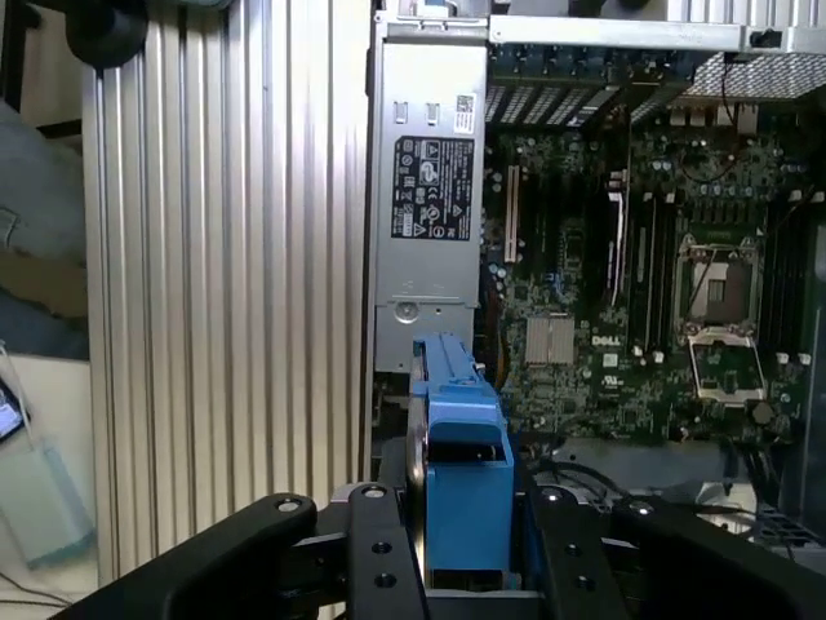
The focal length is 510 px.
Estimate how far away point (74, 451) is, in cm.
61.6
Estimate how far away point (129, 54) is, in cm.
47.7
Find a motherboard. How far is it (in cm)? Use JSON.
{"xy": [647, 251], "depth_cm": 46.3}
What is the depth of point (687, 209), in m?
0.467
